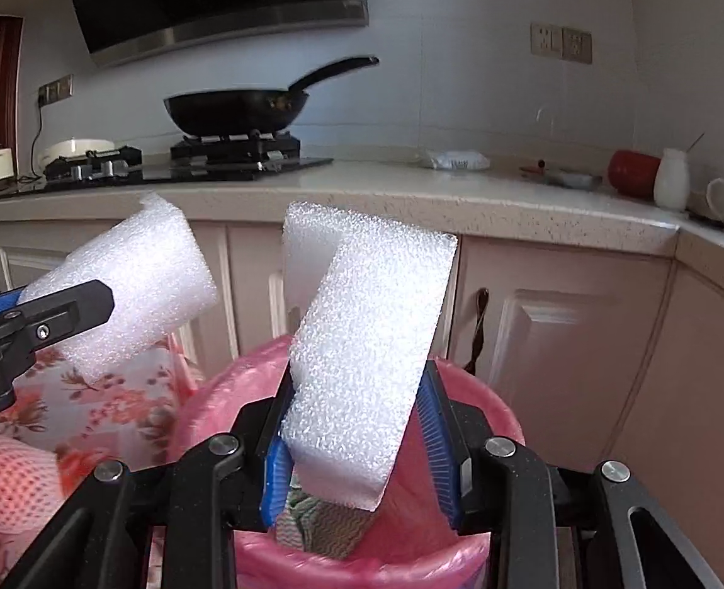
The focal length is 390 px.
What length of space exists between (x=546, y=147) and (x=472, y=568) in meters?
0.97

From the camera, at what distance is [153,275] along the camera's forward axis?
0.513 ft

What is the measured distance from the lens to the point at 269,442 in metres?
0.08

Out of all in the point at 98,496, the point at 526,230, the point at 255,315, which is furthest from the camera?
the point at 255,315

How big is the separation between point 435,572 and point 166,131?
1.26 m

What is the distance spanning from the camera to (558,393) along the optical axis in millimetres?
491

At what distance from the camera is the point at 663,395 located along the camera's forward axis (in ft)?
1.28

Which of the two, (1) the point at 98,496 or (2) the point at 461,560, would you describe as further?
(2) the point at 461,560

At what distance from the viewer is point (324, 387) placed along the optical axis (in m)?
0.10

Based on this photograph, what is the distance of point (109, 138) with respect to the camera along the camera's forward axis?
1.06 metres

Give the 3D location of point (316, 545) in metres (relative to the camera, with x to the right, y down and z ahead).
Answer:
(-0.048, 0.269, 0.352)

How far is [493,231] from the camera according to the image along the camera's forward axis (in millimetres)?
398

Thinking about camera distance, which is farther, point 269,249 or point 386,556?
point 269,249

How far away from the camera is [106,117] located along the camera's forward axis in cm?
103.2

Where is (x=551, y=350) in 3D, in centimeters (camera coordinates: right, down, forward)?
(25.1, 7.6, 46.8)

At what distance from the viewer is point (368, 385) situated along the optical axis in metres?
0.10

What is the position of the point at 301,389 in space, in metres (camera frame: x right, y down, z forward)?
(-0.015, 0.025, 0.098)

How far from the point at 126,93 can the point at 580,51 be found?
4.543ft

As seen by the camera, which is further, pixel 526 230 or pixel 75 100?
pixel 75 100

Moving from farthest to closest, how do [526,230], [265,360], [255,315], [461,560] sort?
[255,315] > [526,230] > [265,360] > [461,560]

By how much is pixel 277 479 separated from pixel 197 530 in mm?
27

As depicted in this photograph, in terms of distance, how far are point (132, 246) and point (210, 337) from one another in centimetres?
43.4

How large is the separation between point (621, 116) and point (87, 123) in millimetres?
1724
